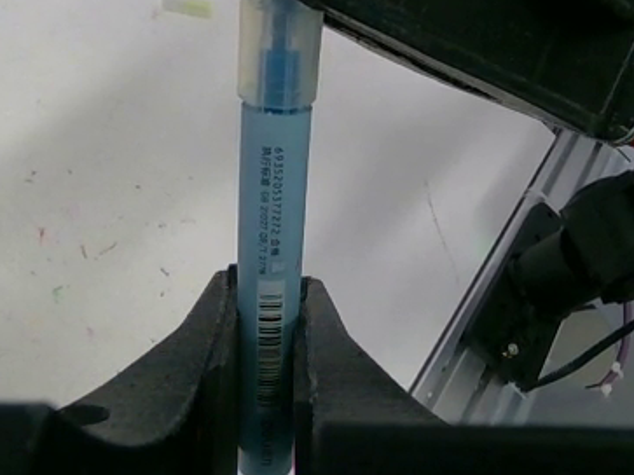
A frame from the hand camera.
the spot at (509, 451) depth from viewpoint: 4 centimetres.
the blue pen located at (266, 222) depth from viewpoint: 11 centimetres.
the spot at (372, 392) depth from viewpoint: 9 centimetres.
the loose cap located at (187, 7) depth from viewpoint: 56 centimetres.
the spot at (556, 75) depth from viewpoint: 13 centimetres.
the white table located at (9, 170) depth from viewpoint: 42 centimetres.
